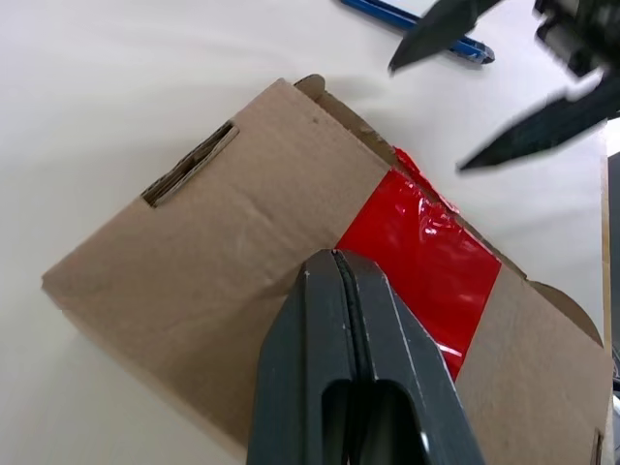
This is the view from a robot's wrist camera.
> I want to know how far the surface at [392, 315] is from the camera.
7 cm
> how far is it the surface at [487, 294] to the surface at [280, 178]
7 cm
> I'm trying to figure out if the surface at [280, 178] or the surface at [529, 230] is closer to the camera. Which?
The surface at [280, 178]
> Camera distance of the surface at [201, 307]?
9 cm
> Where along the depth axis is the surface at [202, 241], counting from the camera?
9 cm
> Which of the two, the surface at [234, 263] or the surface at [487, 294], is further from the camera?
The surface at [487, 294]
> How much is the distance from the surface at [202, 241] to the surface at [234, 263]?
1 cm
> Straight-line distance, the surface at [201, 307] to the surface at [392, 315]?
4 cm
